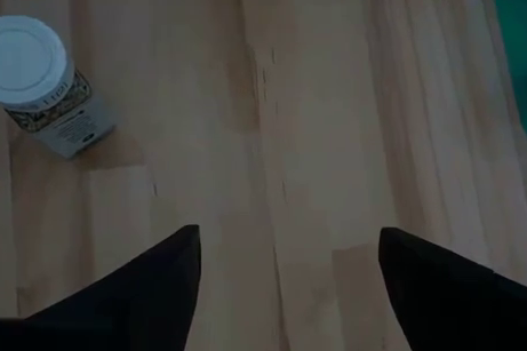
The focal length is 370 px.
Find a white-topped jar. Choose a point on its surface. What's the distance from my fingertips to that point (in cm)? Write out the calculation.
Where the fingertips would meet: at (296, 240), depth: about 10.9 cm
White-topped jar: at (21, 71), depth: about 17.2 cm
Ahead = object depth - fingertip depth = 17.2 - 10.9 = 6.3 cm
Right of the fingertips: about -12.2 cm
Down from the fingertips: about -6.8 cm
Total distance = sqrt(ahead^2 + right^2 + down^2) = sqrt(6.3^2 + (-12.2)^2 + (-6.8)^2) = 15.3 cm
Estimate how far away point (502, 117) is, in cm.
36.6
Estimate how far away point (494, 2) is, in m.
0.386
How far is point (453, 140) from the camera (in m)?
0.349
